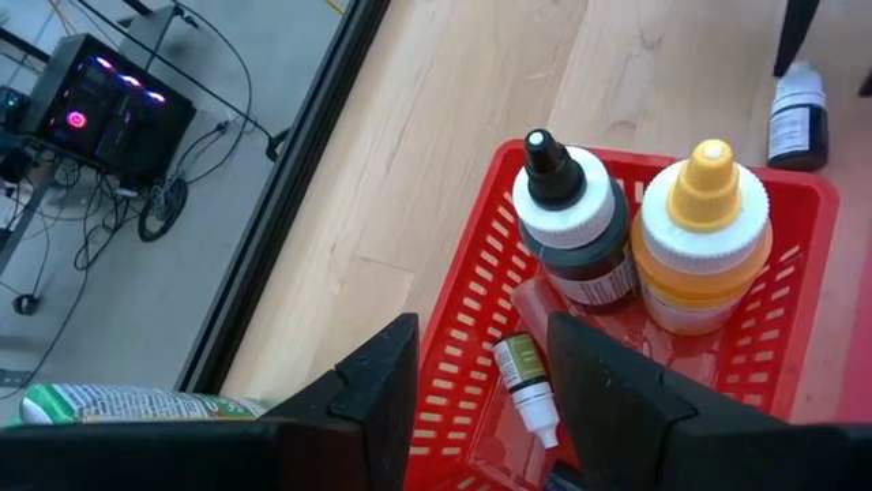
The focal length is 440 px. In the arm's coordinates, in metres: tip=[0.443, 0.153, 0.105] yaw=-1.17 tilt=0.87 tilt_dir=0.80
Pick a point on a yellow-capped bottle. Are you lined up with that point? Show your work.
Yellow-capped bottle: pixel (706, 233)
Where the gripper would land if lowered vertically: (561, 381)
Gap right in the image: about 0.054 m
Gap up in the image: about 0.016 m
Image right, in the arm's axes = (cos(yaw), sin(yaw)) = (cos(-1.17), sin(-1.17)) = (0.390, -0.921)
Image up, in the arm's axes = (-sin(yaw), cos(yaw)) = (0.921, 0.390)
Move = gap right * image right + gap up * image up = 0.054 * (0.390, -0.921) + 0.016 * (0.921, 0.390) = (0.036, -0.043) m
New position = tip + move = (0.443, 0.153) + (0.036, -0.043) = (0.479, 0.110) m
Distance to move = sqrt(0.036^2 + (-0.043)^2) = 0.056 m
Lined up (within 0.02 m)? 0.056 >= 0.02, so no
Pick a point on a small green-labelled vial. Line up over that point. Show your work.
Small green-labelled vial: pixel (525, 389)
Where the gripper would land if lowered vertically: (561, 381)
Gap right in the image: about -0.012 m
Gap up in the image: about -0.005 m
Image right, in the arm's axes = (cos(yaw), sin(yaw)) = (cos(-1.17), sin(-1.17)) = (0.390, -0.921)
Image up, in the arm's axes = (-sin(yaw), cos(yaw)) = (0.921, 0.390)
Move = gap right * image right + gap up * image up = -0.012 * (0.390, -0.921) + (-0.005) * (0.921, 0.390) = (-0.009, 0.009) m
New position = tip + move = (0.443, 0.153) + (-0.009, 0.009) = (0.434, 0.162) m
Distance to move = sqrt((-0.009)^2 + 0.009^2) = 0.013 m
Lined up before the move (within 0.02 m)? 0.013 < 0.02, so yes
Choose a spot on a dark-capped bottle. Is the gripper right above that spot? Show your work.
Dark-capped bottle: pixel (572, 233)
Where the gripper would land if lowered vertically: (561, 381)
Gap right in the image: about 0.024 m
Gap up in the image: about 0.025 m
Image right, in the arm's axes = (cos(yaw), sin(yaw)) = (cos(-1.17), sin(-1.17)) = (0.390, -0.921)
Image up, in the arm's axes = (-sin(yaw), cos(yaw)) = (0.921, 0.390)
Move = gap right * image right + gap up * image up = 0.024 * (0.390, -0.921) + 0.025 * (0.921, 0.390) = (0.032, -0.012) m
New position = tip + move = (0.443, 0.153) + (0.032, -0.012) = (0.475, 0.141) m
Distance to move = sqrt(0.032^2 + (-0.012)^2) = 0.034 m
Lined up (within 0.02 m)? 0.034 >= 0.02, so no
